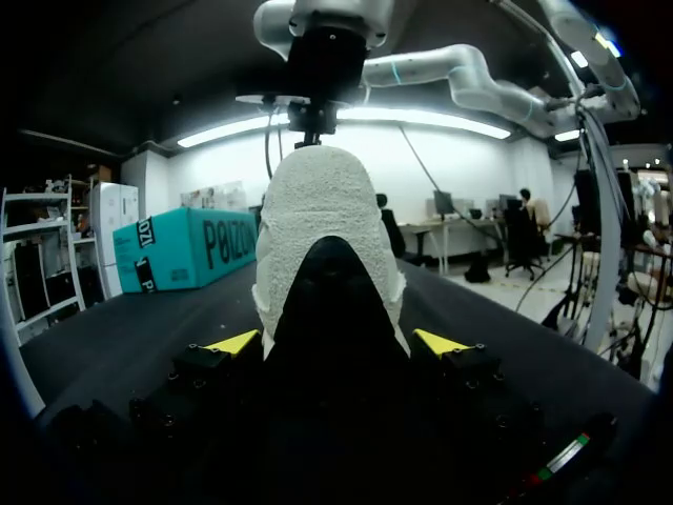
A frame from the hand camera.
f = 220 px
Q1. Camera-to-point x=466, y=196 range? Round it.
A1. approximately 3.4 metres

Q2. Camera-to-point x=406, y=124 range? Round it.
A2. approximately 3.2 metres

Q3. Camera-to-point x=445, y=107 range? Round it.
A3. approximately 2.7 metres

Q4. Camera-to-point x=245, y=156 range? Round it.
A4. approximately 3.1 metres

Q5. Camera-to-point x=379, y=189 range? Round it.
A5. approximately 3.3 metres

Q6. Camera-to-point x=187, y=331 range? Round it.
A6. approximately 0.2 metres

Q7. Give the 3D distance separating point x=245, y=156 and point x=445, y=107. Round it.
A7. approximately 3.3 metres

